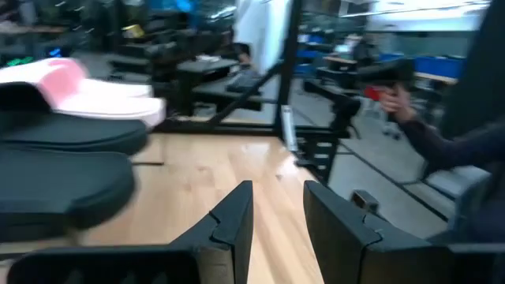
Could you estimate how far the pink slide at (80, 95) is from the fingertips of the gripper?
382 millimetres.
